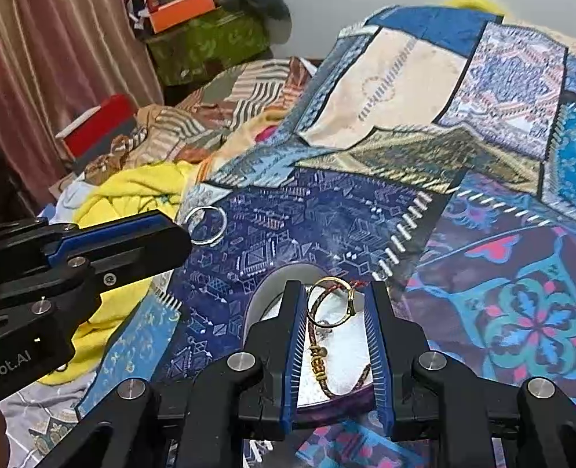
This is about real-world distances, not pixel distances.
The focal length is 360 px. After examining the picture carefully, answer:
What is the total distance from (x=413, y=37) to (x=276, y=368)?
0.622 m

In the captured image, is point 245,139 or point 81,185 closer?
point 245,139

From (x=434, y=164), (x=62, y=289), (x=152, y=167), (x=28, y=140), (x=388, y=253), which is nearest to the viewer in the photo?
(x=62, y=289)

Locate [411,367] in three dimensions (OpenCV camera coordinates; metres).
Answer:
(0.028, 0.032, 0.077)

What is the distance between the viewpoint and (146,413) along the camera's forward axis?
66 mm

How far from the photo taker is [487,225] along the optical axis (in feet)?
0.753

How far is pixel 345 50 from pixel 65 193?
73.8cm

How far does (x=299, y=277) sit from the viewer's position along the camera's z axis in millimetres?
233

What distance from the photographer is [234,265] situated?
275 millimetres

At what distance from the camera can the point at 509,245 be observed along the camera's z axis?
213 millimetres

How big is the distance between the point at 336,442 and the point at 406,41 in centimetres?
59.6

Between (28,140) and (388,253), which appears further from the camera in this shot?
(28,140)

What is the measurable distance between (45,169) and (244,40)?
116.0 cm

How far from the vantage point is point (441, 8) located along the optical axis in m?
0.559

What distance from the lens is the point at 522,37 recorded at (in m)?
0.472

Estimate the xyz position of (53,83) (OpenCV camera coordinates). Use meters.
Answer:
(-1.177, -0.690, 1.359)

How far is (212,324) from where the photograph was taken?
0.851 ft

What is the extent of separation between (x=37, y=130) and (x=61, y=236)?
172.4 cm

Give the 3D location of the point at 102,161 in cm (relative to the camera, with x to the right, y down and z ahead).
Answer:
(-51.3, -18.4, 87.1)

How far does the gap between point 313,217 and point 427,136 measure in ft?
0.746

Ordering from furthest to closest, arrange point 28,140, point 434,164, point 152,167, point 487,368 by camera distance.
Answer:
point 28,140 > point 152,167 > point 434,164 > point 487,368

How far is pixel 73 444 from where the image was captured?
54 millimetres
